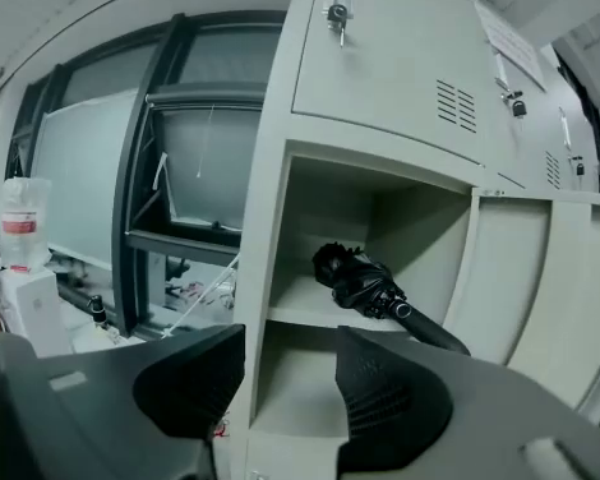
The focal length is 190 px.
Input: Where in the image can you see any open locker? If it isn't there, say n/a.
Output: column 266, row 235
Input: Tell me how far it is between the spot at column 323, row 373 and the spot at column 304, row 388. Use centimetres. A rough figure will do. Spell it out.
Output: Seven centimetres
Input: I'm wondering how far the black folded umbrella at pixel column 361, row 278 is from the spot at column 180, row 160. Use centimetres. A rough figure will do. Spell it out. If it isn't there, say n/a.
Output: One hundred twenty-three centimetres
